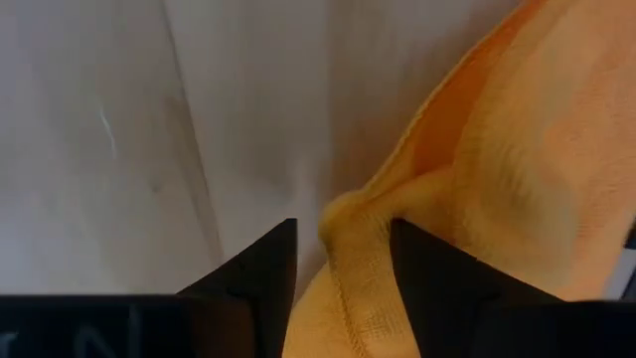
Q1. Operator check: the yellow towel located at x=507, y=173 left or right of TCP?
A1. Looks like right.

